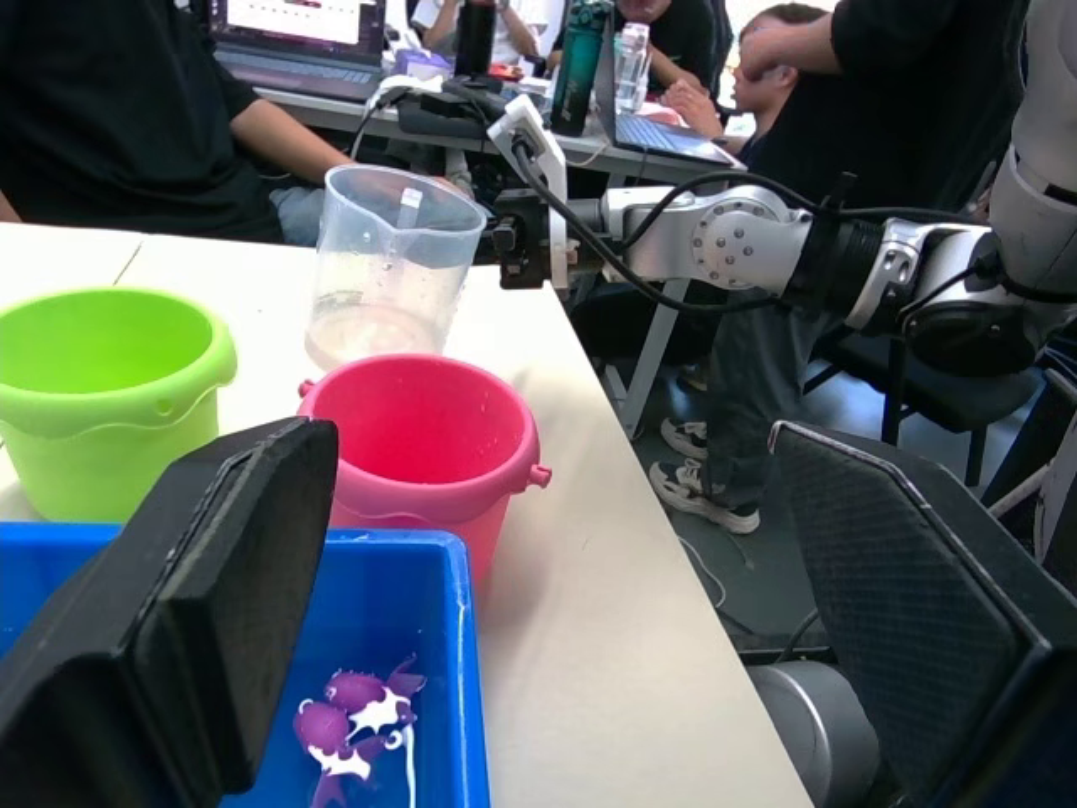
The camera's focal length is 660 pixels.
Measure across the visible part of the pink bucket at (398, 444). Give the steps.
Physical size: about 10.2 cm
Opposite edges: (302, 406), (520, 492)
Size in the image = sqrt((520 - 302)^2 + (492 - 406)^2) = 234 px
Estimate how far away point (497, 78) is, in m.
1.226
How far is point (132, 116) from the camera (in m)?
0.880
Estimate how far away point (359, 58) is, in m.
1.202
